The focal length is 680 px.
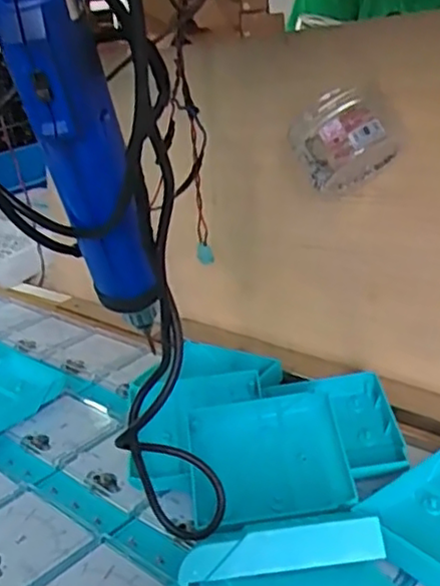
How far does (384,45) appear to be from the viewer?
54.0 centimetres

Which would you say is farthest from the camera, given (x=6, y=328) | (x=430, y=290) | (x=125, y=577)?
(x=6, y=328)

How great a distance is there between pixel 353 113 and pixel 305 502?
28.9 cm

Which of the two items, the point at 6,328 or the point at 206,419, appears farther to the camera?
the point at 6,328

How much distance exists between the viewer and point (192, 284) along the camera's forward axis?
78.1 centimetres

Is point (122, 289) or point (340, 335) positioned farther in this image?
point (340, 335)

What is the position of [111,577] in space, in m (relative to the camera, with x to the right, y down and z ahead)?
(-0.075, 0.198, 0.461)

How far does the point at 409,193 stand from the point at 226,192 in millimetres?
212

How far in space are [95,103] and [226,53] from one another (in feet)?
1.297

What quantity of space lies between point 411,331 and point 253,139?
0.245 metres

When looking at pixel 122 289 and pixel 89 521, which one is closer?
pixel 122 289

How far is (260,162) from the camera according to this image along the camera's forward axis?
0.687m

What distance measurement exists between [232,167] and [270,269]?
0.370ft

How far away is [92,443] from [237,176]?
306mm

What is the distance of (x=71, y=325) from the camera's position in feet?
2.826

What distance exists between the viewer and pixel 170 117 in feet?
1.806

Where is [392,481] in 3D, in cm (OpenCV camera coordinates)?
(12.7, 13.9, 49.5)

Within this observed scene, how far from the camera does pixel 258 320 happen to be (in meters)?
0.738

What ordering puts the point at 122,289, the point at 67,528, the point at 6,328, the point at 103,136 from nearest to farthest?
1. the point at 103,136
2. the point at 122,289
3. the point at 67,528
4. the point at 6,328

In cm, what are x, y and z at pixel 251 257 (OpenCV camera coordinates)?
(3.3, -3.7, 72.4)

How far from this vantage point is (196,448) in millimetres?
520

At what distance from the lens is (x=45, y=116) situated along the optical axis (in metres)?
0.306

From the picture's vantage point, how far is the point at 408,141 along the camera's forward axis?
1.846 ft
